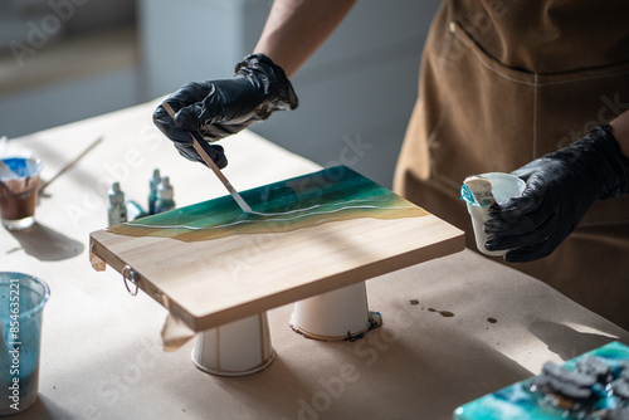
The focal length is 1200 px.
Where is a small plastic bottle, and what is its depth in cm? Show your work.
Location: (154, 190)
Opposite edges: (150, 213), (156, 169)
Span in the image = √((156 − 150)² + (213 − 169)²) = 44 px
Actual span ≈ 6.0 cm
Depth = focal length × actual span ÷ span in the image = 1200 × 6.0 ÷ 44 = 163.6 cm
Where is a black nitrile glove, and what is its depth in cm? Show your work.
Location: (225, 106)
Opposite edges: (166, 135), (286, 77)
Span in the image = √((286 − 166)² + (135 − 77)²) = 133 px
Actual span ≈ 16.2 cm
Depth = focal length × actual span ÷ span in the image = 1200 × 16.2 ÷ 133 = 146.2 cm
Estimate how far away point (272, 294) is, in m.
1.217
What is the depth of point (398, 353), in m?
1.339
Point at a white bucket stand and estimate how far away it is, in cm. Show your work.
Location: (335, 315)
Opposite edges: (289, 322), (379, 313)
Span in the image = √((379 − 289)² + (322 − 313)²) = 90 px
Actual span ≈ 10.2 cm
Depth = focal length × actual span ÷ span in the image = 1200 × 10.2 ÷ 90 = 136.0 cm
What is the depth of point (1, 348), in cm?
122.9
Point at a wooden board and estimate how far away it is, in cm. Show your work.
Location: (272, 247)
Opposite edges: (96, 267), (461, 232)
Span in the image = √((461 − 96)² + (267 − 232)²) = 367 px
Actual span ≈ 40.0 cm
Depth = focal length × actual span ÷ span in the image = 1200 × 40.0 ÷ 367 = 130.8 cm
